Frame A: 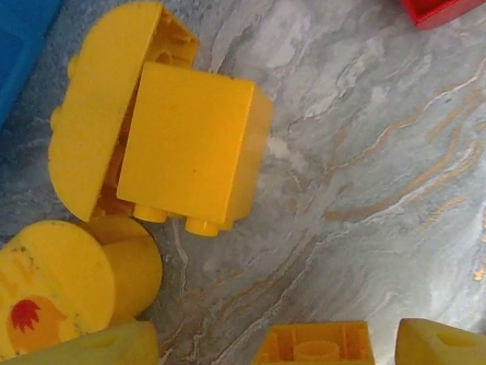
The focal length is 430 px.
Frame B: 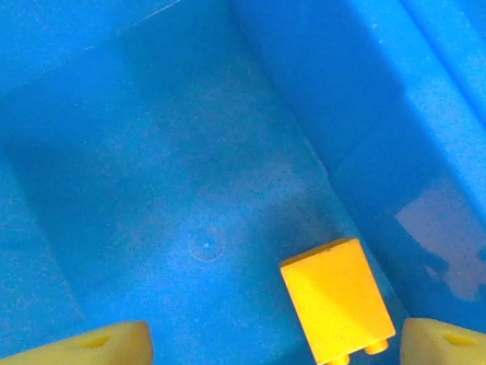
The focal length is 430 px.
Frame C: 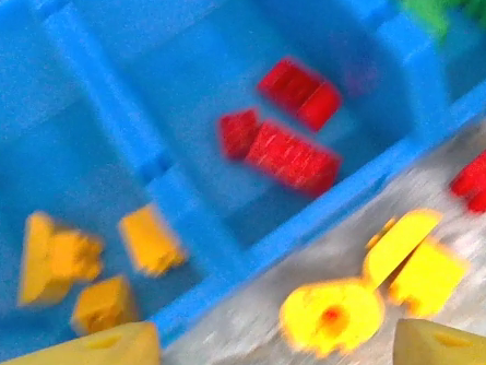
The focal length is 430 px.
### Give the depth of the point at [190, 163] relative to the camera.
About 346 millimeters.

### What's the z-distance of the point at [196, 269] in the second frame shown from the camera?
About 193 millimeters.

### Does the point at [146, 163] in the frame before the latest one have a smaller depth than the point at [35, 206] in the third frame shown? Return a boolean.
True

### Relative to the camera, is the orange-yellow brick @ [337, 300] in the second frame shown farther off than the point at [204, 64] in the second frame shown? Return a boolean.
False

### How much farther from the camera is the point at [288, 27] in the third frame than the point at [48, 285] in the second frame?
163 millimeters.

